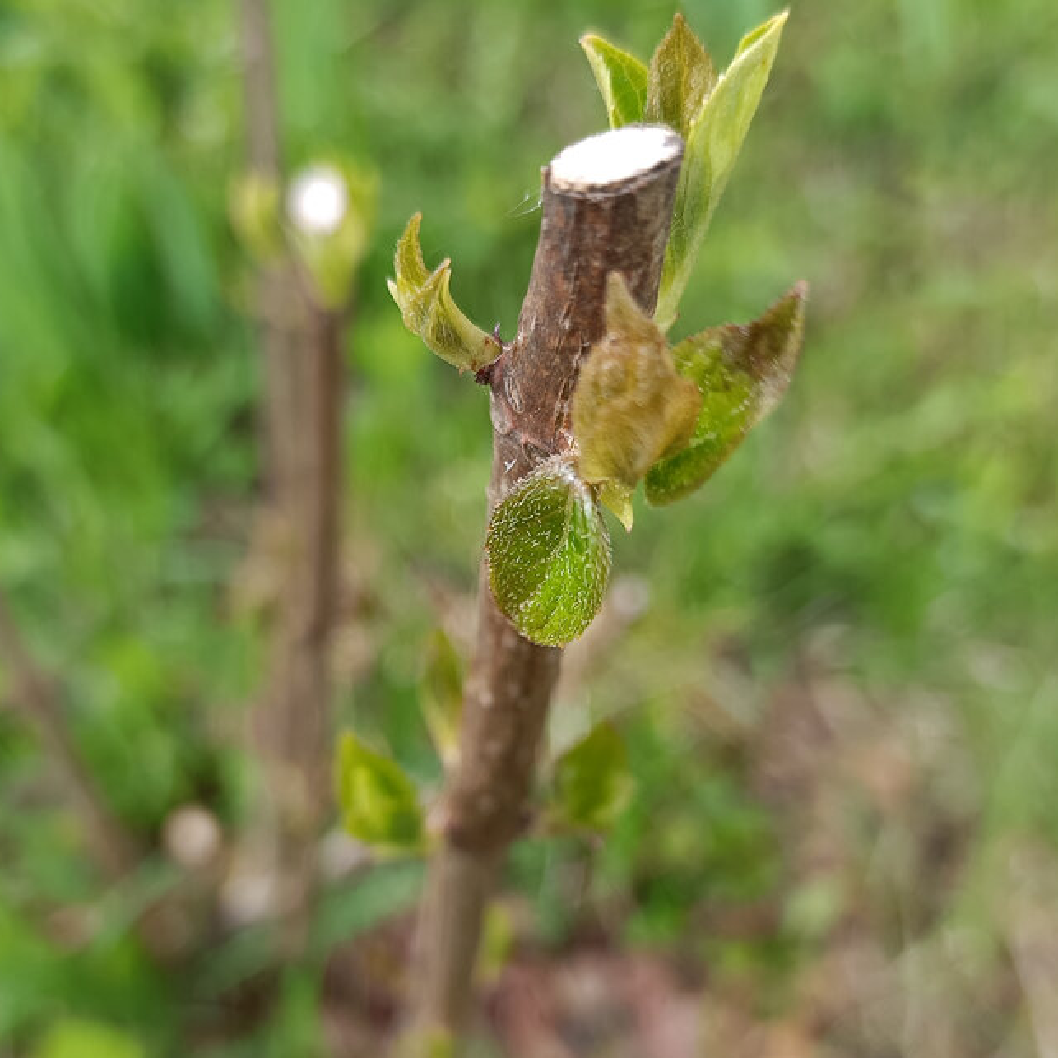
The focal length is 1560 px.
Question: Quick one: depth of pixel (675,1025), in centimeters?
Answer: 40.7 cm

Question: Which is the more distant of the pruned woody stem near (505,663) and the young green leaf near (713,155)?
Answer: the pruned woody stem

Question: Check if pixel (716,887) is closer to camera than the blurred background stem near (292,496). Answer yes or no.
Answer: no

